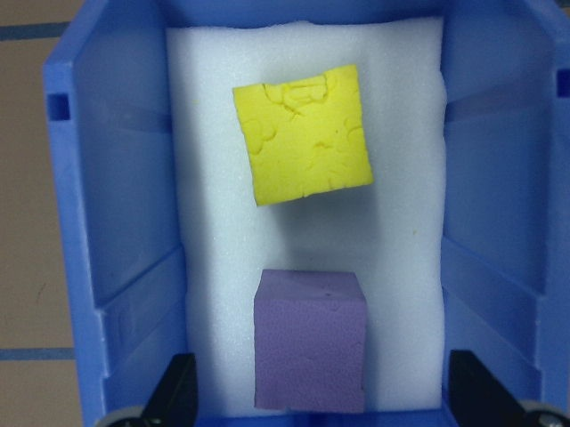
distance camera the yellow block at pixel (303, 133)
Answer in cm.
21.0 centimetres.

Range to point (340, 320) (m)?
0.211 metres.

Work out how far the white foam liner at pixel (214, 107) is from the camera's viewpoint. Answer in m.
0.245 metres.

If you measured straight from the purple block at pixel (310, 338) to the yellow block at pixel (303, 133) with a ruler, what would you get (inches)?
4.2 inches.

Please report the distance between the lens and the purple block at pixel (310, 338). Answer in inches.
8.4 inches.

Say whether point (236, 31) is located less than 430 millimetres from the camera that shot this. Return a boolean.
True

